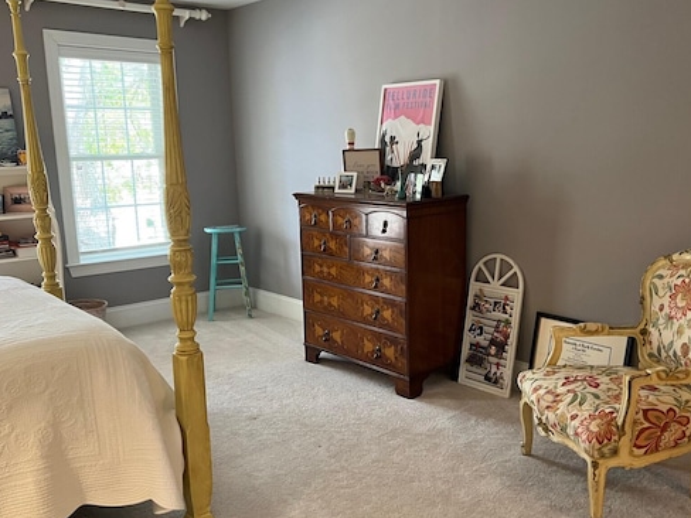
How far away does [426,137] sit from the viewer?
3.78m

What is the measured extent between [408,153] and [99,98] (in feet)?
7.76

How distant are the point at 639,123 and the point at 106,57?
359cm

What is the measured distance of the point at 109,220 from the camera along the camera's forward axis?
4984 millimetres

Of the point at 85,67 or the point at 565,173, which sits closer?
the point at 565,173

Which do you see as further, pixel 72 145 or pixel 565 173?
pixel 72 145

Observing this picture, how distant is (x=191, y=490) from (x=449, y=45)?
8.64 feet

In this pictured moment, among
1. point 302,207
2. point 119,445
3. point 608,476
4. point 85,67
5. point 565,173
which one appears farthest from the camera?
point 85,67

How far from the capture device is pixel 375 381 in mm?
3747

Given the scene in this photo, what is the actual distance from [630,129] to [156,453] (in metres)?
2.38

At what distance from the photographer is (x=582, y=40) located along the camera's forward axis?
10.1 feet

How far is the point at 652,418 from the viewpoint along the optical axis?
225 centimetres

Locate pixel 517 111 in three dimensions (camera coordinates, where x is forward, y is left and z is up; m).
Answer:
(3.39, -0.88, 0.76)

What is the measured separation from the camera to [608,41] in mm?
2987

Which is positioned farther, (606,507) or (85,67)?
(85,67)

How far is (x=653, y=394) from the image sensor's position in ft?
7.80

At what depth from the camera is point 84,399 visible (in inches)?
83.9

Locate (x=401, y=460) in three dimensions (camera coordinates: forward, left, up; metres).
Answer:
(2.81, -0.24, -0.86)

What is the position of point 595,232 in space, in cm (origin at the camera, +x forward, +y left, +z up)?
(314, -120, 13)

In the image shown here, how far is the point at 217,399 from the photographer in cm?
355

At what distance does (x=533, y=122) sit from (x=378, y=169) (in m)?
0.97

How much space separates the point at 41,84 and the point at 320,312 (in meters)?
2.44

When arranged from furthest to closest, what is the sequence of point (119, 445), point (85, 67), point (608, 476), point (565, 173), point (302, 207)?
point (85, 67)
point (302, 207)
point (565, 173)
point (608, 476)
point (119, 445)
